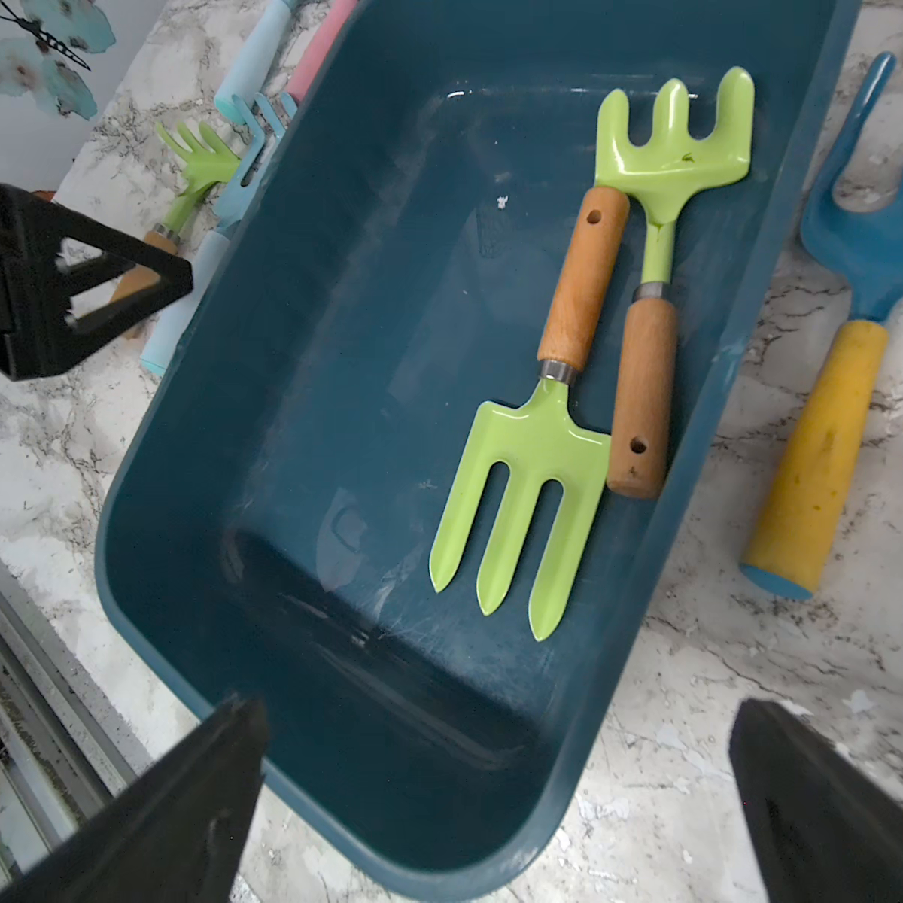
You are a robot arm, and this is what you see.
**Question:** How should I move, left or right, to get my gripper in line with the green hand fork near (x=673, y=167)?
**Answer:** Right

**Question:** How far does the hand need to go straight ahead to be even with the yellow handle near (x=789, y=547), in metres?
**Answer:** 0.082 m

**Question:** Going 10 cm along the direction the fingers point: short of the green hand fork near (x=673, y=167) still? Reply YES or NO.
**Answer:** YES

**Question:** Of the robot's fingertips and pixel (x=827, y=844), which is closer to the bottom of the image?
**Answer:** Pixel (x=827, y=844)

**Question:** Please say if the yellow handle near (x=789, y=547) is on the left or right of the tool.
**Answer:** Right

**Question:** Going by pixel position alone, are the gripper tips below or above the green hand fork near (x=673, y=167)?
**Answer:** Below

